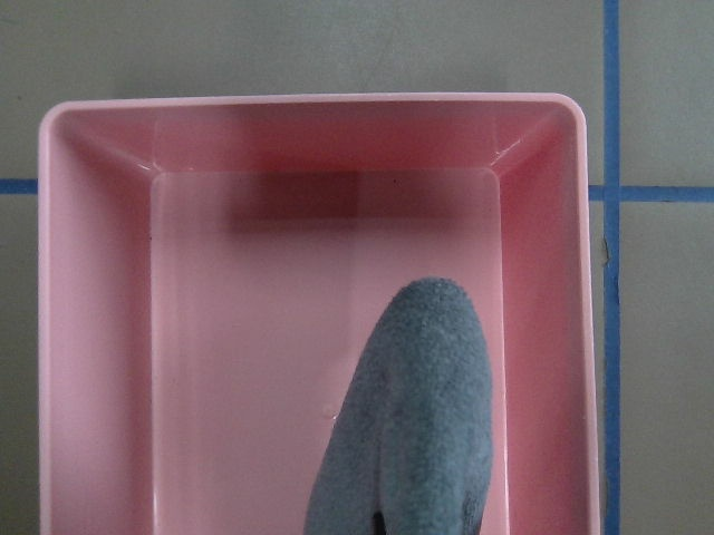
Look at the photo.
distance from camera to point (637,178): 340 mm.
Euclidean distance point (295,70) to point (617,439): 319 mm.
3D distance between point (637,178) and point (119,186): 323 mm.
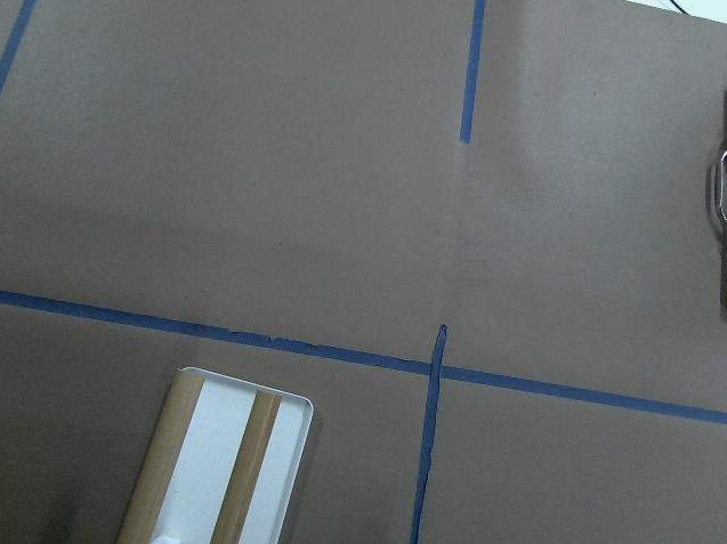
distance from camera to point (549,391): 435 mm.
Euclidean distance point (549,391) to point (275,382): 223 mm.
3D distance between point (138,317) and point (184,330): 37 mm.
